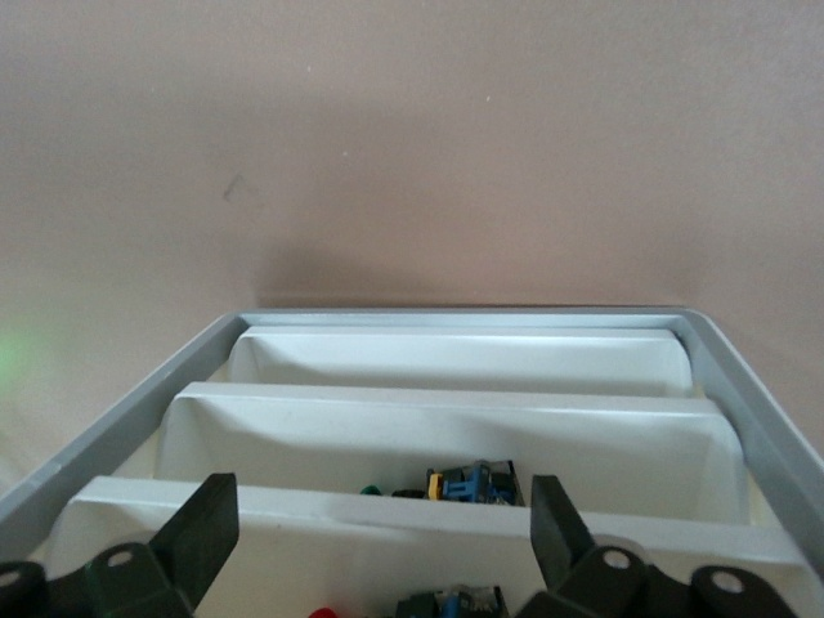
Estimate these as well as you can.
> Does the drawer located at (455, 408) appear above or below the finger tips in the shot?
above
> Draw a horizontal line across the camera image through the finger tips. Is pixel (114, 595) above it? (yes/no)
no
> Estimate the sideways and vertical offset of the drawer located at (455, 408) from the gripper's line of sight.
right by 2.8 cm / up by 1.5 cm
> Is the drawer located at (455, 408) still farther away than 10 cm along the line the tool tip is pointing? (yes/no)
no
